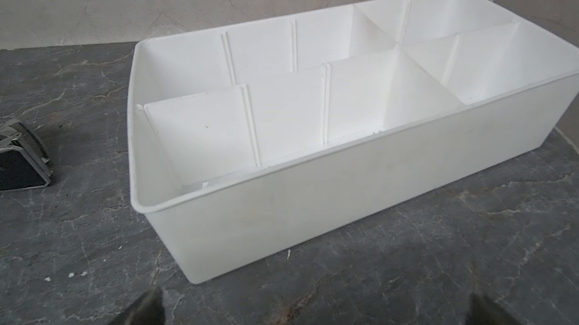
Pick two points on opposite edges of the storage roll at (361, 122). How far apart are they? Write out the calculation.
Physical size ≈ 17.9 cm
Opposite edges: (316, 10), (394, 204)
Size in pixels = √((394 - 316)² + (204 - 10)²) = 209 px
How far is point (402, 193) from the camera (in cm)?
22.3
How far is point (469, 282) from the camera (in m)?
0.19
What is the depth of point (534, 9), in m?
0.38
